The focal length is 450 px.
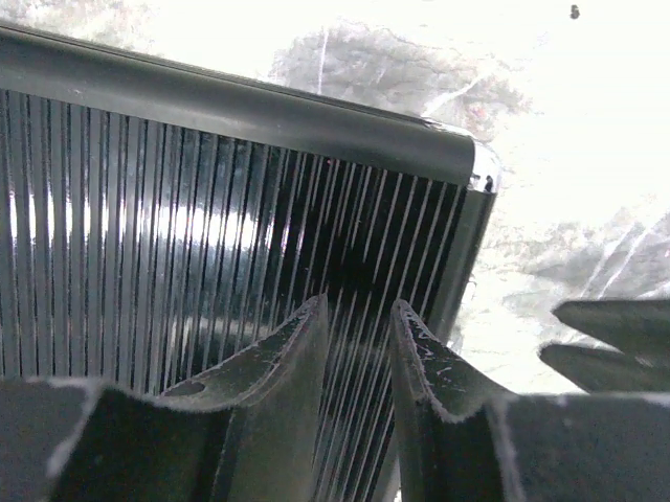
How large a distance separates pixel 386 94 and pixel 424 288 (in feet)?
0.301

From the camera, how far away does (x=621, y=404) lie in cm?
3.2

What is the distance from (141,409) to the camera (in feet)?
0.135

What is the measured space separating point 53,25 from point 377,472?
216 millimetres

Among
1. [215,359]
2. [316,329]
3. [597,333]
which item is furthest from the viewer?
[597,333]

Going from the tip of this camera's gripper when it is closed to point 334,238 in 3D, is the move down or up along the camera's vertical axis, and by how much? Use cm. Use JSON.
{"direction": "up", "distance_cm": 2.2}

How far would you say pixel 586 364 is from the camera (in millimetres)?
170

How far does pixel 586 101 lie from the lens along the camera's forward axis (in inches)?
7.91

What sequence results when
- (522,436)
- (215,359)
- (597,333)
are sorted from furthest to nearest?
(597,333), (215,359), (522,436)

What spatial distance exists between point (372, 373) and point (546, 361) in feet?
0.262

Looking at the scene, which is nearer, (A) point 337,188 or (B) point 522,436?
(B) point 522,436

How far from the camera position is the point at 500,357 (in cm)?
25.1

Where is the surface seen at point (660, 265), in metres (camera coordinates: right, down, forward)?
(0.182, 0.008, 0.236)

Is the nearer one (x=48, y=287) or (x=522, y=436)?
(x=522, y=436)

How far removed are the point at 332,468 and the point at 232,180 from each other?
0.392 ft

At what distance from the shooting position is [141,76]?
0.428 feet

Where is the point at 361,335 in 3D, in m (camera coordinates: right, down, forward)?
(0.010, 0.030, 0.158)

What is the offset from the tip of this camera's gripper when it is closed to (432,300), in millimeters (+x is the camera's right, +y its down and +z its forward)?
(27, -1, 7)

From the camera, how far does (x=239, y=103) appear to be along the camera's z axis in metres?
0.134

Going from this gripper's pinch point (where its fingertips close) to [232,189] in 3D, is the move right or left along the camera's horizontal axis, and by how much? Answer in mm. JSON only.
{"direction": "left", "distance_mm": 39}

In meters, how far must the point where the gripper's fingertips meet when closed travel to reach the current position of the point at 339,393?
0.039

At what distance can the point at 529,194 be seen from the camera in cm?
21.6

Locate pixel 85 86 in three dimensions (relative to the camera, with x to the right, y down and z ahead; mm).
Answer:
(-67, -45, 129)

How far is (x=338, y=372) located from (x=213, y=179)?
0.261ft

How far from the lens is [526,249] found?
22.7 centimetres

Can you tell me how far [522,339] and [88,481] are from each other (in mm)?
250
